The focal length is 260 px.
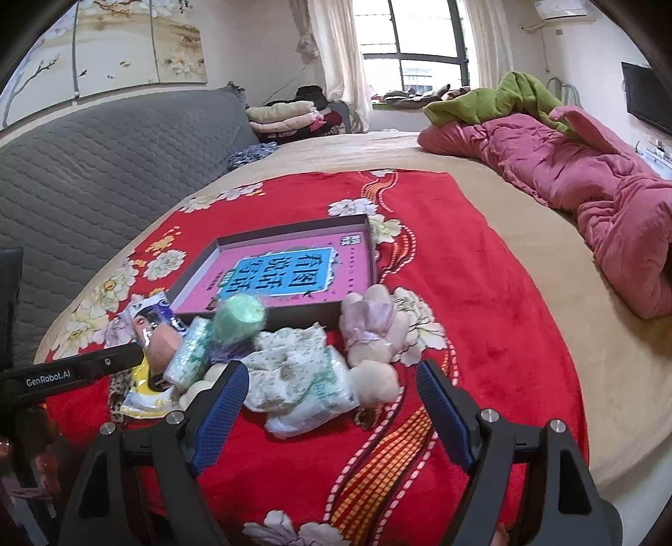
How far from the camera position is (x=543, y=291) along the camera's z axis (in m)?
0.28

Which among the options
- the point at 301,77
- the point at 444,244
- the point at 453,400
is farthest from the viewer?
the point at 301,77

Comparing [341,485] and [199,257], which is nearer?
[341,485]

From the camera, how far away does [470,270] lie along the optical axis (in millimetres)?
322

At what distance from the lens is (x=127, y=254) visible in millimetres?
567

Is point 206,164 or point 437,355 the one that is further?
point 206,164

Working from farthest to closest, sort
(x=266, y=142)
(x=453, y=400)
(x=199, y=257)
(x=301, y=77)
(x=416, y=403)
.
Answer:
(x=301, y=77) → (x=266, y=142) → (x=199, y=257) → (x=416, y=403) → (x=453, y=400)

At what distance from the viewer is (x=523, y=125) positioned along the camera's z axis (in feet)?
2.07

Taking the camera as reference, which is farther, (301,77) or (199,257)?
(301,77)

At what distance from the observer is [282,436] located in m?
0.18

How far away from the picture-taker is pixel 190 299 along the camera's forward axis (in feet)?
1.18

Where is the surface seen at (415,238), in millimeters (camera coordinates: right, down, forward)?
(126, -56, 401)

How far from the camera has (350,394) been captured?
0.17m

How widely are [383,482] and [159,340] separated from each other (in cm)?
24.6

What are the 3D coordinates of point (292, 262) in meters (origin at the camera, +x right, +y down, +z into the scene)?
(-0.066, -0.017, 0.397)

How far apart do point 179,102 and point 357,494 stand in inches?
60.18

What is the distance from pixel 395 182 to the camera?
0.63 m

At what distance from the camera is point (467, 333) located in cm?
24.2

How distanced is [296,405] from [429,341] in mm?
128

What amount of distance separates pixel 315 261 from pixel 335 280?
6.4 cm

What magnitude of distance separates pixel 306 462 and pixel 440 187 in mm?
607

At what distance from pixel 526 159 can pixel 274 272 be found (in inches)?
30.98

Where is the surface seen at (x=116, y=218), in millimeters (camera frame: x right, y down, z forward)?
(-710, -197, 613)
